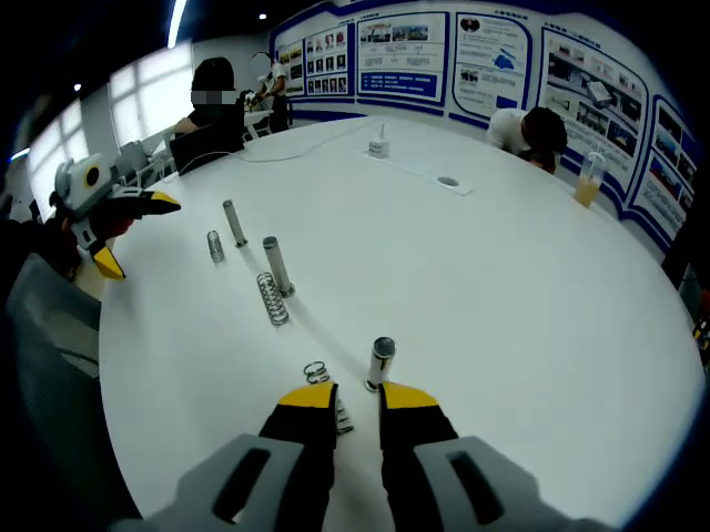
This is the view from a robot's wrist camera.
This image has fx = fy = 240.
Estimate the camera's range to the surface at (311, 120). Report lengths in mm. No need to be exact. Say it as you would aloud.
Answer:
three thousand thirty-three millimetres
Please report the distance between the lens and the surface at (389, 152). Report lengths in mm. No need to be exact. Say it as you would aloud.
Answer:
four hundred ninety-three millimetres
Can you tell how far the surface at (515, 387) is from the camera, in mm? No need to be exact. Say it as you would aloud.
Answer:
one hundred thirty-five millimetres
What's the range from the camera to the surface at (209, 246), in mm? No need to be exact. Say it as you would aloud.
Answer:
two hundred thirty-eight millimetres
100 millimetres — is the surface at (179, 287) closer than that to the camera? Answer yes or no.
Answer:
no
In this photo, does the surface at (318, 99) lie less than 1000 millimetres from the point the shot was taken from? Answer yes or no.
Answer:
no
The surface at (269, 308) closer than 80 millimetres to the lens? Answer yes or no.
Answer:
no
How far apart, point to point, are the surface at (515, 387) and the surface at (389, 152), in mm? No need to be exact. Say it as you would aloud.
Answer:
five hundred nineteen millimetres
